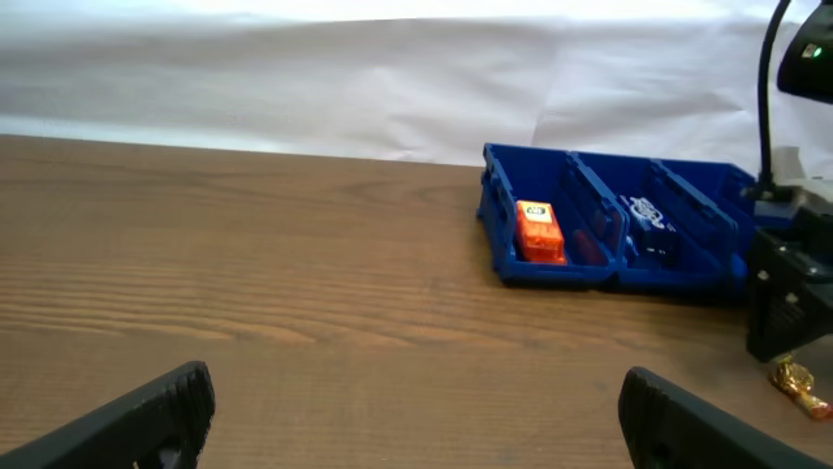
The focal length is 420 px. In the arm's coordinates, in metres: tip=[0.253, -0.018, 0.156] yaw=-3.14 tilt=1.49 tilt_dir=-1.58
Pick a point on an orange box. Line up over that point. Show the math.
Orange box: at (536, 229)
Going straight down, the gripper lands: below the picture
Error right in the picture ~ 0.114 m
Error up in the picture ~ 0.286 m
Picture right, in the arm's axes = (cos(yaw), sin(yaw)) = (cos(-3.14), sin(-3.14)) = (-1.000, -0.002)
Picture up, in the arm's axes = (-sin(yaw), cos(yaw)) = (0.002, -1.000)
Move = error right * picture right + error up * picture up = 0.114 * (-1.000, -0.002) + 0.286 * (0.002, -1.000) = (-0.113, -0.286) m
Target = tip + move = (0.253, -0.018) + (-0.113, -0.286) = (0.140, -0.304) m
Length of the move = sqrt((-0.113)**2 + (-0.286)**2) = 0.308 m
Lined up already (within 0.02 m)? 0.308 >= 0.02, so no
